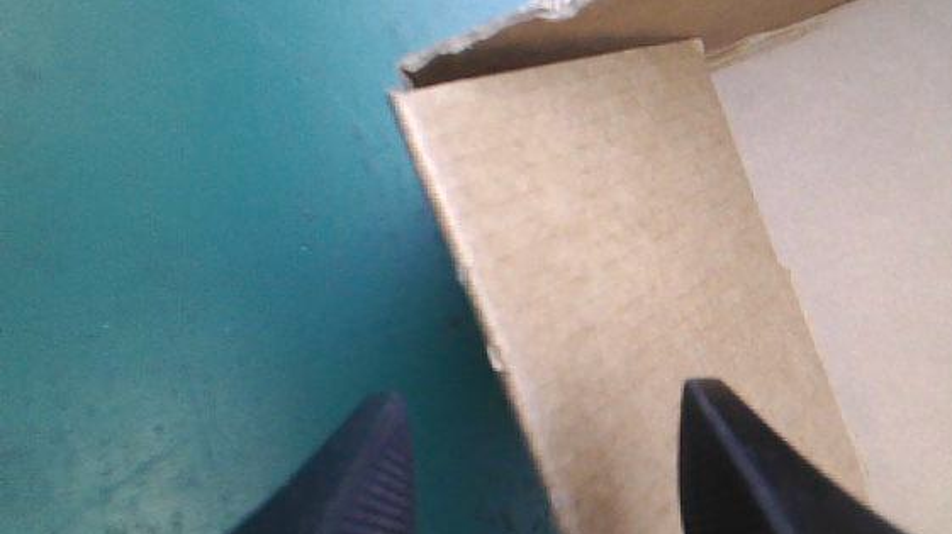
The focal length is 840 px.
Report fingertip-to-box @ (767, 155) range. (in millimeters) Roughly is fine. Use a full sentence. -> The gap between the jaw tips and the box @ (767, 155) is about 158 millimeters.
